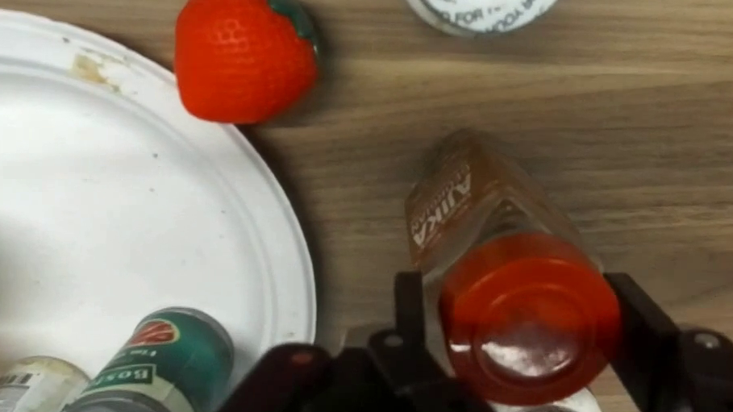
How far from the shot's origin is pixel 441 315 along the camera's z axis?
148 millimetres

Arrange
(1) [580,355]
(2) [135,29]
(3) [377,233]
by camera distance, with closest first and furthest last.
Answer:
(1) [580,355], (2) [135,29], (3) [377,233]

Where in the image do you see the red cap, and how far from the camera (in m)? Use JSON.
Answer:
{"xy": [524, 321], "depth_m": 0.139}

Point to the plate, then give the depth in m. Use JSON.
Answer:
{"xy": [73, 144], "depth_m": 0.237}

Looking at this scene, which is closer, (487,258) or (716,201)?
(487,258)

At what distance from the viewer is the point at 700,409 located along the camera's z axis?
0.090 m

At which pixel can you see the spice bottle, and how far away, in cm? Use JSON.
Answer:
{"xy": [512, 268], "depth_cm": 13.8}

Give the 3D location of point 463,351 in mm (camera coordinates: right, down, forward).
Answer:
(24, 36, 143)

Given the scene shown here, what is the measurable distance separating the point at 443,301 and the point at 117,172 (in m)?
0.155

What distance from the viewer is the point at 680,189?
0.781ft

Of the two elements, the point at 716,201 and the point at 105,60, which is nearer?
the point at 105,60

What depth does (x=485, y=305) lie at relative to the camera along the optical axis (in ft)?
0.457

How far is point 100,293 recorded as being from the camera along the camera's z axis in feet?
0.856

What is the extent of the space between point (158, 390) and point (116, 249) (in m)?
0.069

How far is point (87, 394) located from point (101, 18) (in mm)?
133

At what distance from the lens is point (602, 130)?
0.231m

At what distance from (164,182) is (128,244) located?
0.107ft

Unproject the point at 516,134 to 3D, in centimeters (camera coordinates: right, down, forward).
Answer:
(6.0, -2.8, 23.3)

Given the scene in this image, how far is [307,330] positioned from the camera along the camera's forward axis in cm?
24.5

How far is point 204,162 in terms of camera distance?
22.5 centimetres
